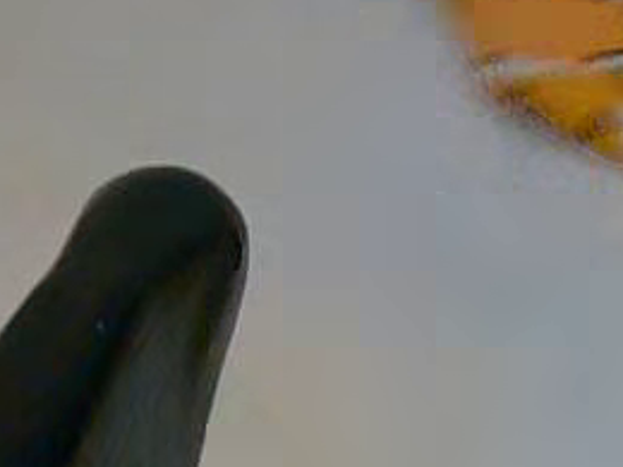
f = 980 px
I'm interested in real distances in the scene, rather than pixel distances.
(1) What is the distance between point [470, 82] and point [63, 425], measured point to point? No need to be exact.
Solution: ~0.49 meters
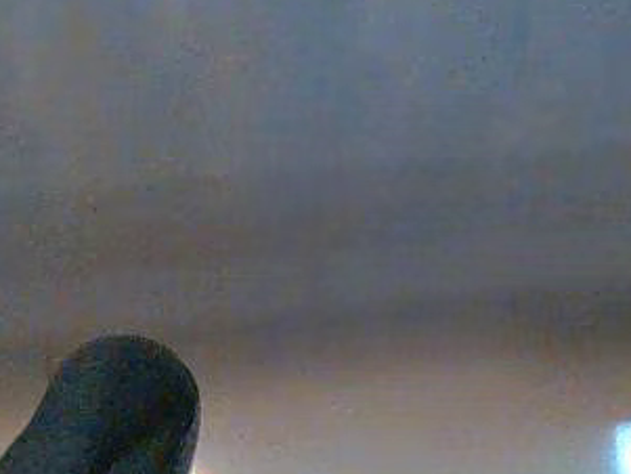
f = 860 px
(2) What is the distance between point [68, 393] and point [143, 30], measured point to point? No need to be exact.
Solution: ~0.23 meters
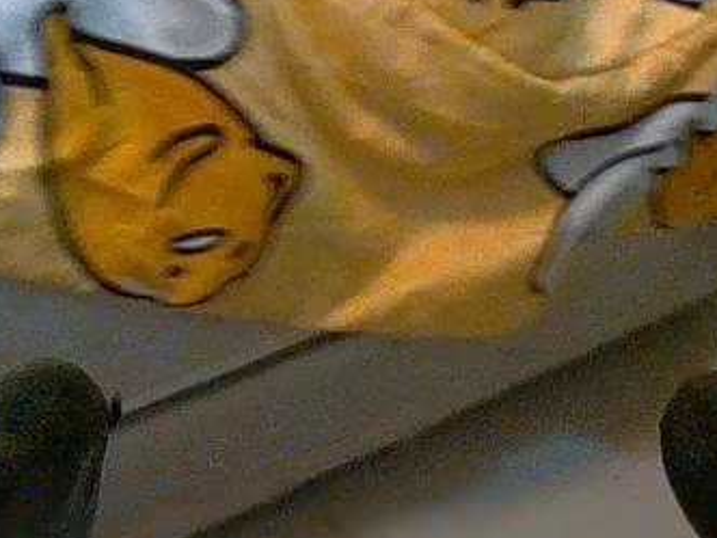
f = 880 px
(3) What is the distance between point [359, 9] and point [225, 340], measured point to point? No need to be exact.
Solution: ~0.24 meters
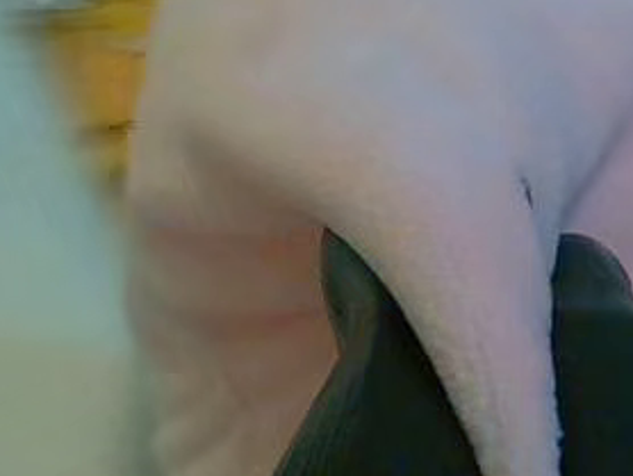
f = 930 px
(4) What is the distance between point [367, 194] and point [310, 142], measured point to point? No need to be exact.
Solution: ~0.01 meters
